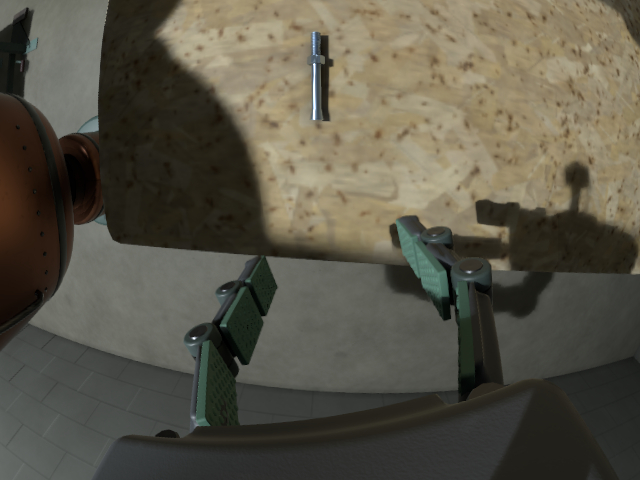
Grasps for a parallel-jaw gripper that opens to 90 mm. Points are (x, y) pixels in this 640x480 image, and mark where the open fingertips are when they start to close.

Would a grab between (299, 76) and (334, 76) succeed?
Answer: Yes

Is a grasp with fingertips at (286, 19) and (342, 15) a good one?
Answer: No

